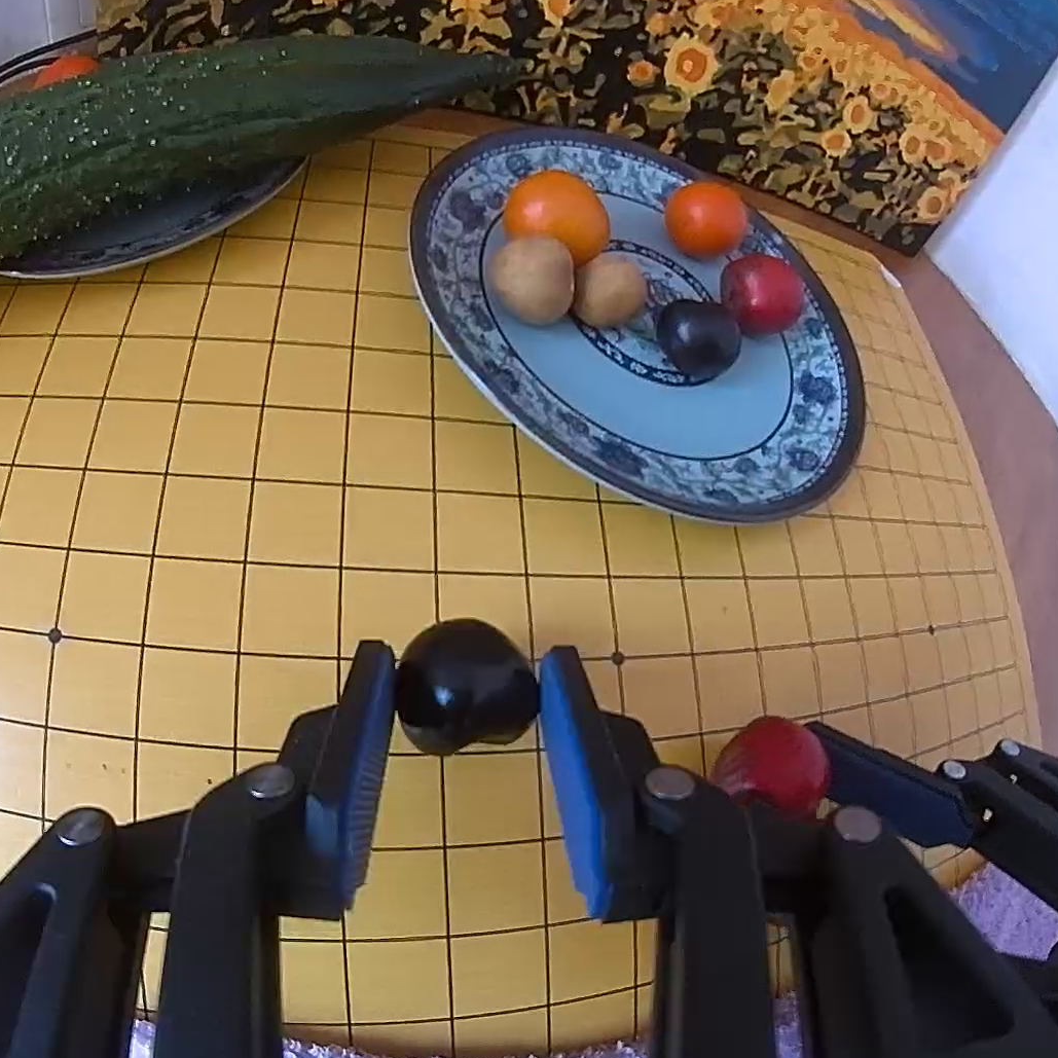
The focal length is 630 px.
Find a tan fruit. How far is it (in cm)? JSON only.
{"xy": [530, 272], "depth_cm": 17.2}
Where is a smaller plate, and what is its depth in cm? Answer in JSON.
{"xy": [136, 235], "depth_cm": 17.3}
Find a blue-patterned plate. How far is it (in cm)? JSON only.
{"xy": [746, 444], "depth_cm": 19.0}
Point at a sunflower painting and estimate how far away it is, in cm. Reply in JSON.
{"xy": [758, 17], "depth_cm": 20.2}
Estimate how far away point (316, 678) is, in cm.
13.9
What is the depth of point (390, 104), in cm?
18.0
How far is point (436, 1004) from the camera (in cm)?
11.0
